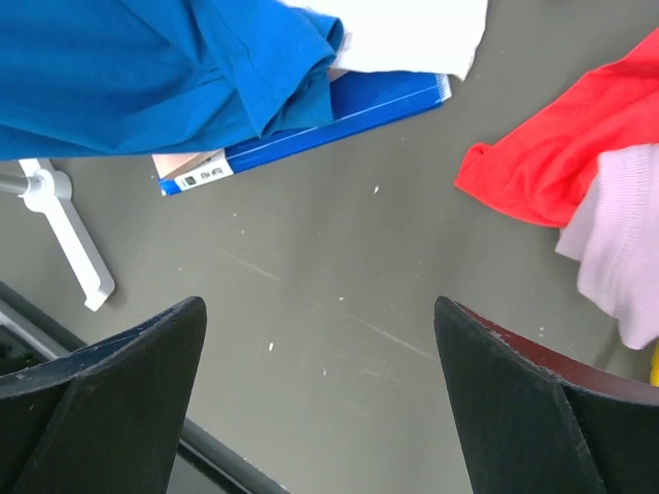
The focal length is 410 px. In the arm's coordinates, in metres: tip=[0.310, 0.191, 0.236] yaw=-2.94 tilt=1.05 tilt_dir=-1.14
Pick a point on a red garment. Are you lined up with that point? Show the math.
Red garment: pixel (533, 177)
Going straight down, the gripper lands at: (415, 304)
Error right in the picture ≈ 0.097 m
Error up in the picture ≈ 0.097 m
Picture right, in the arm's axes = (cos(yaw), sin(yaw)) = (cos(-2.94), sin(-2.94)) = (-0.980, -0.200)
Picture up, in the arm's axes = (-sin(yaw), cos(yaw)) = (0.200, -0.980)
Move = error right · picture right + error up · picture up = 0.097 · (-0.980, -0.200) + 0.097 · (0.200, -0.980) = (-0.076, -0.114) m
Goal = tip + move = (0.310, 0.191) + (-0.076, -0.114) = (0.234, 0.077) m
Length of the move = √((-0.076)² + (-0.114)²) = 0.137 m
Lined up (within 0.02 m)? 0.137 ≥ 0.02, so no
